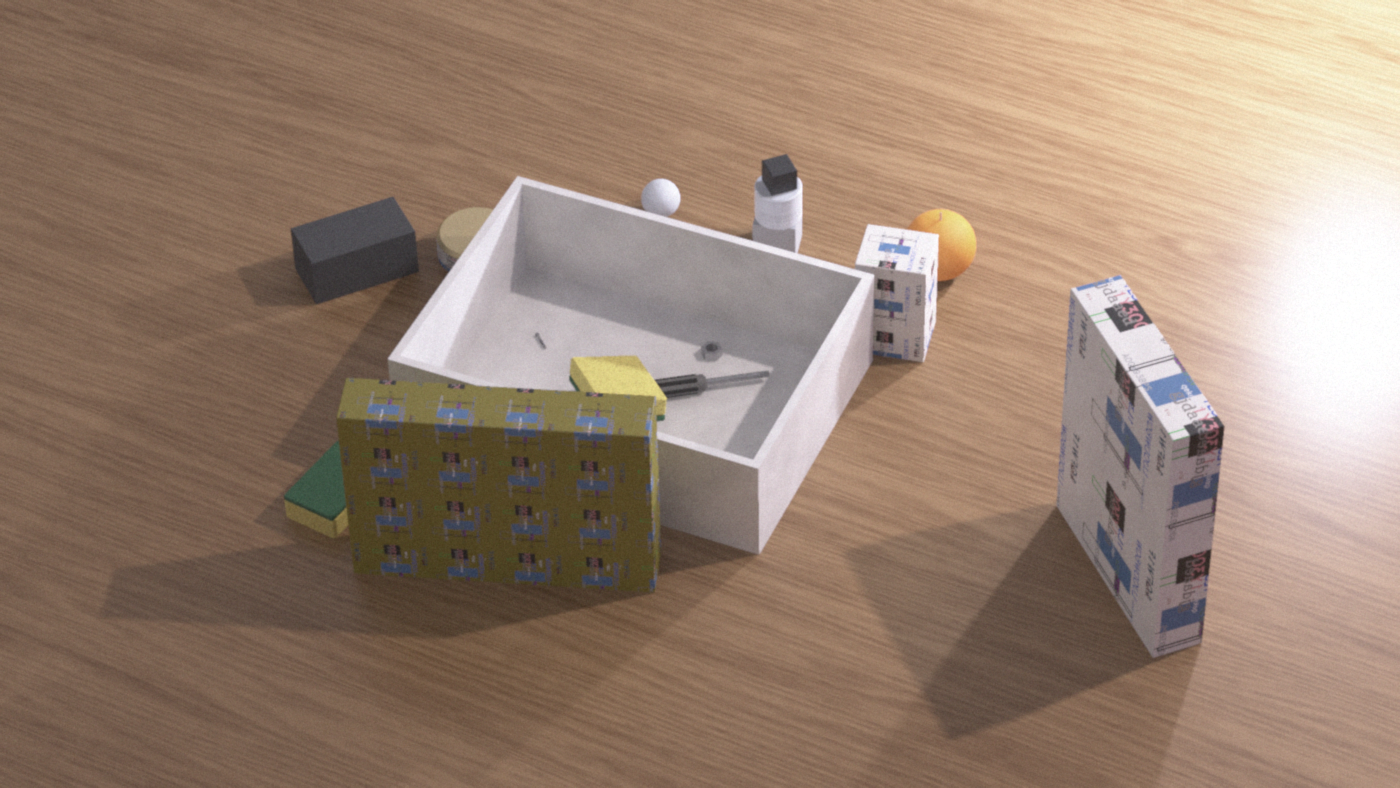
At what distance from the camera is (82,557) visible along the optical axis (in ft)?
12.752

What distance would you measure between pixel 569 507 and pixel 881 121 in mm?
779

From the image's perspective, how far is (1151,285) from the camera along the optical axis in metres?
4.145

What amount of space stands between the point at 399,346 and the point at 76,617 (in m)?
0.416

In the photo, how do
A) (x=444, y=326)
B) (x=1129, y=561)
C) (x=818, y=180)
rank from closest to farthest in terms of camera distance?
(x=1129, y=561), (x=444, y=326), (x=818, y=180)

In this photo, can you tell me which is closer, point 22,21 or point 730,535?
point 730,535

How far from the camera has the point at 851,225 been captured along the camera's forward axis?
13.850 ft

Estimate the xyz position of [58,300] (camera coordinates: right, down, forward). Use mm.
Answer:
(-678, -99, 4158)

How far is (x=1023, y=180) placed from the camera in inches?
168.08

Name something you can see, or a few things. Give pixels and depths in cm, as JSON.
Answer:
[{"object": "box", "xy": [901, 289], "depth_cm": 400.3}, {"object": "ball", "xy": [660, 197], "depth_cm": 420.6}]

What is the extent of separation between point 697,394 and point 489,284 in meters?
0.251

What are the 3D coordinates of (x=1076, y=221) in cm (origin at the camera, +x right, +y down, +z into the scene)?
(40.4, -18.5, 422.0)

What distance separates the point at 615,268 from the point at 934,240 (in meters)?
0.346

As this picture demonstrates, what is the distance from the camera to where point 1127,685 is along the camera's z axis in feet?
12.276

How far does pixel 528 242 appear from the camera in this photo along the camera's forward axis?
13.622 ft

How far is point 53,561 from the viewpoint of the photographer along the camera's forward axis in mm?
3884

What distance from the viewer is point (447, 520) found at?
3797 millimetres

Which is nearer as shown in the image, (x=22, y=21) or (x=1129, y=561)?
(x=1129, y=561)
